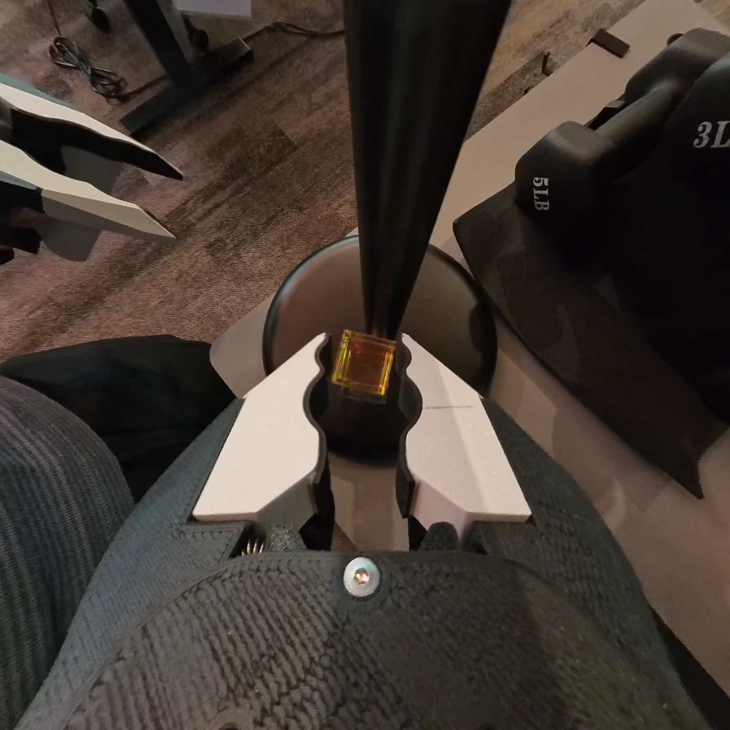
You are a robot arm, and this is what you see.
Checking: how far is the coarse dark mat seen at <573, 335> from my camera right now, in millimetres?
328

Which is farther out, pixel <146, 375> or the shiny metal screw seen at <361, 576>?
pixel <146, 375>

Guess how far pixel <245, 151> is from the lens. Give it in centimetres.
113.4

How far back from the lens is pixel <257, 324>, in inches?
13.3

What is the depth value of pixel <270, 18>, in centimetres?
121.3

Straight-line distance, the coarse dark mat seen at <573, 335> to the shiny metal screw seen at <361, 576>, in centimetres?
36.1

